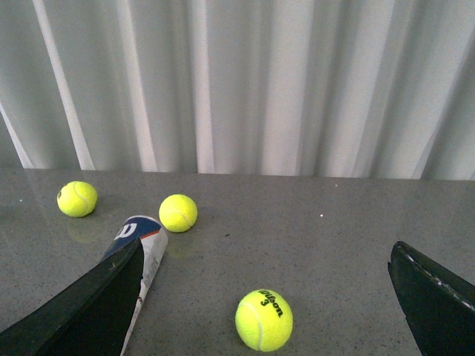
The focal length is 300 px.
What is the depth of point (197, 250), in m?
0.499
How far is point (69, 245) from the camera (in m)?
0.502
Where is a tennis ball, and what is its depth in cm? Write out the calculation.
Location: (263, 320)
Edges: (238, 333), (289, 308)
Apparent size = sqrt((289 - 238)^2 + (333 - 308)^2) = 57 px
Real size ≈ 6.5 cm
Distance = focal length * real size / apparent size = 300 * 6.5 / 57 = 34.2 cm
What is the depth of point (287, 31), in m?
0.572
